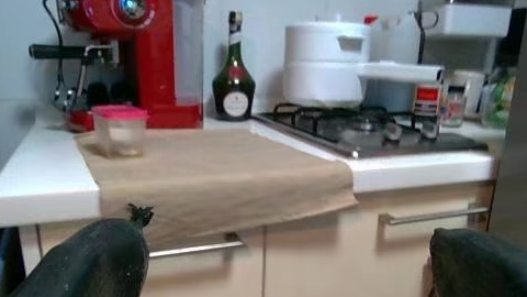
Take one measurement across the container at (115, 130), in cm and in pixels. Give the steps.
Real span ~ 7.6 cm
Edges: (94, 130), (145, 130)
Span in pixels = 145 - 94 = 51 px
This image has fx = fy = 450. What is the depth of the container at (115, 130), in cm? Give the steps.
Distance = focal length * real span / span in pixels = 450 * 7.6 / 51 = 67.1 cm
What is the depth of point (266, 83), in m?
1.159
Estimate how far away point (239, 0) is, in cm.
107.1
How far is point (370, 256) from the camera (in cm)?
72.5
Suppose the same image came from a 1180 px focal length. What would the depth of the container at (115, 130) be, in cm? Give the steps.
Distance = focal length * real span / span in pixels = 1180 * 7.6 / 51 = 175.8 cm
